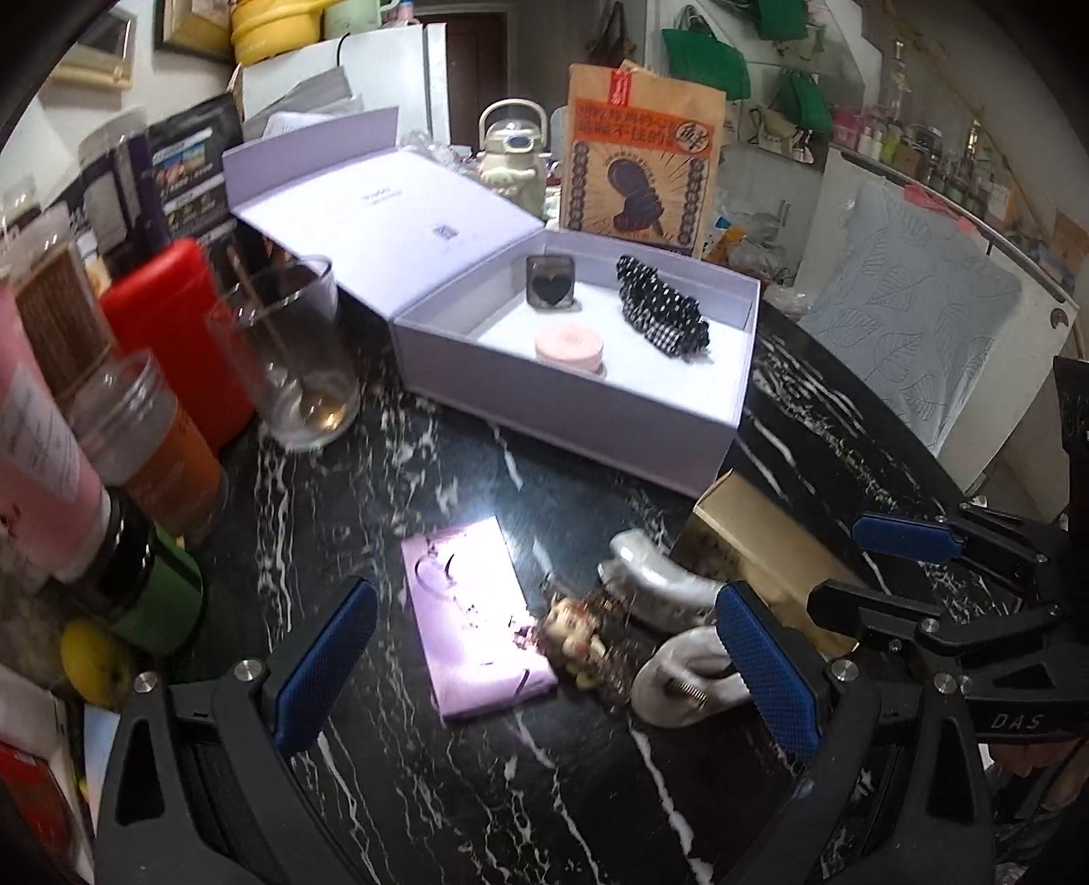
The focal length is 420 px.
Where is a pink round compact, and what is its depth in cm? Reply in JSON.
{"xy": [572, 345], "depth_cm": 28.9}
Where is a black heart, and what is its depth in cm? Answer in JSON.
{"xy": [550, 290], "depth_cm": 35.3}
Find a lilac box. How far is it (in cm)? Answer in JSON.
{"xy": [417, 241], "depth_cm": 29.5}
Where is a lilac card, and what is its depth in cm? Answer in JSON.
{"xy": [470, 610], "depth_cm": 17.2}
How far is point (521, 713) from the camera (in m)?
0.157
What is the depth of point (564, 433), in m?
0.250
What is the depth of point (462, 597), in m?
0.176
